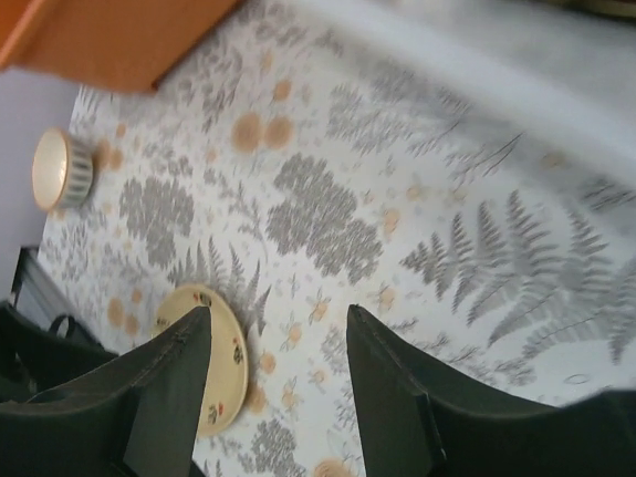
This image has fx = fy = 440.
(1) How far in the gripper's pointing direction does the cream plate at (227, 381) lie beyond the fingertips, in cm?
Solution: 10.5 centimeters
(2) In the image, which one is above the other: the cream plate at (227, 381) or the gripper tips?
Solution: the gripper tips
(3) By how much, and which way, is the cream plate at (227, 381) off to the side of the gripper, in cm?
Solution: 5.4 centimeters to the left
